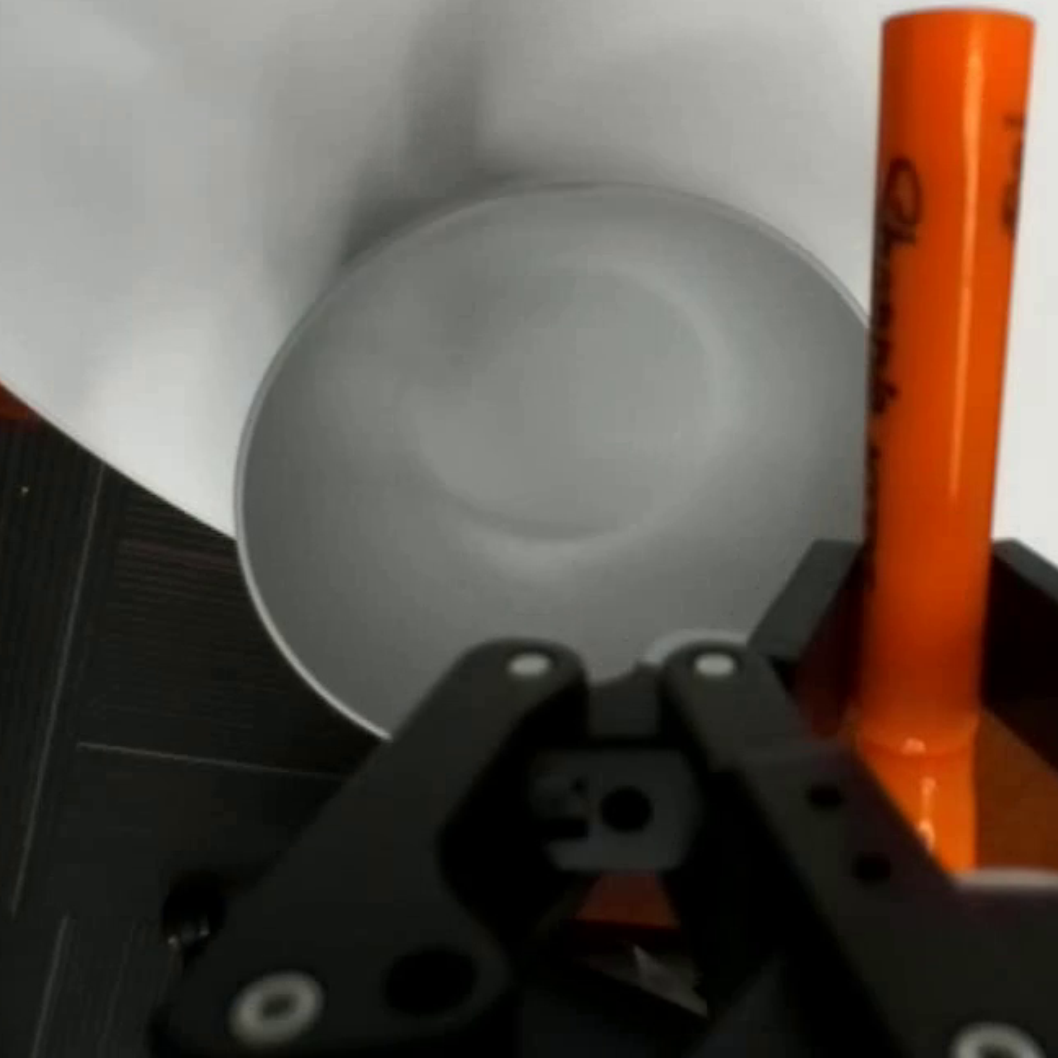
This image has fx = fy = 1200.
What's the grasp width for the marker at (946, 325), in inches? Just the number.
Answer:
0.6
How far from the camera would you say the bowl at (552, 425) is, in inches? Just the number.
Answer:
14.4
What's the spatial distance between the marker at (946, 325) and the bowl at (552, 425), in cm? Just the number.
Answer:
23.5
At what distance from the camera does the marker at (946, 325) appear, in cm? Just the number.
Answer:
14.3
